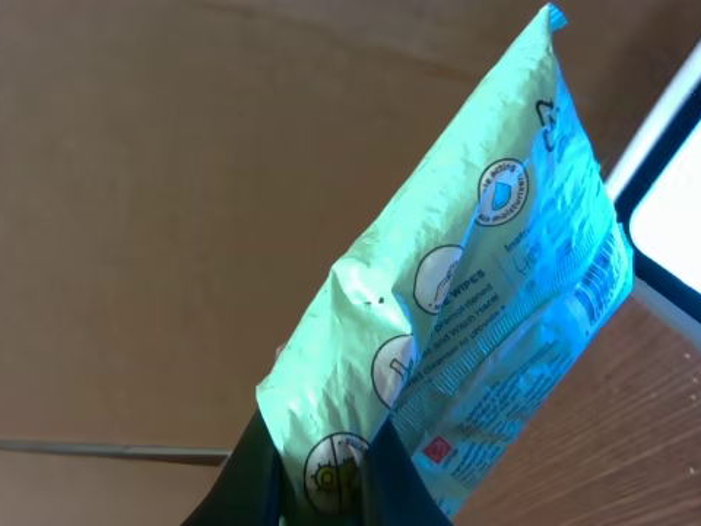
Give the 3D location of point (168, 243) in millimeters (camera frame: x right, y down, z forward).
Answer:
(-111, -12, 282)

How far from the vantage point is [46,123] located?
0.21 metres

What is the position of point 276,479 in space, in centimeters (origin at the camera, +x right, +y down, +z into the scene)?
(-1.0, 3.0, 6.5)

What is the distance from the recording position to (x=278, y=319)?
0.35 metres

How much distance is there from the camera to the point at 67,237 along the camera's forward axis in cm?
27.2

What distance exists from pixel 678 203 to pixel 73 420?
21.56 inches

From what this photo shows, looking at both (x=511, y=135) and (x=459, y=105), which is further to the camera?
(x=459, y=105)

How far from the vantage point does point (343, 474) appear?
67mm

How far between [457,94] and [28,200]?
229mm

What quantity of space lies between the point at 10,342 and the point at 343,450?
1.270 ft

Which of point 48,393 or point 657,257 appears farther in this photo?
point 48,393

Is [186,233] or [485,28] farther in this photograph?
[186,233]

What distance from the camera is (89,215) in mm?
260

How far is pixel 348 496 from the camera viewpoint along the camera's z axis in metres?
0.06

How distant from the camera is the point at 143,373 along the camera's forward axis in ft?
1.35

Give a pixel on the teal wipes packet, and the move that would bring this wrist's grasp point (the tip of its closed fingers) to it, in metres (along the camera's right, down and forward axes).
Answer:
[481, 322], offset (0.033, -0.022, 0.004)

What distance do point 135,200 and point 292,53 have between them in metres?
0.12

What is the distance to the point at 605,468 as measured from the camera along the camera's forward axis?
253 millimetres
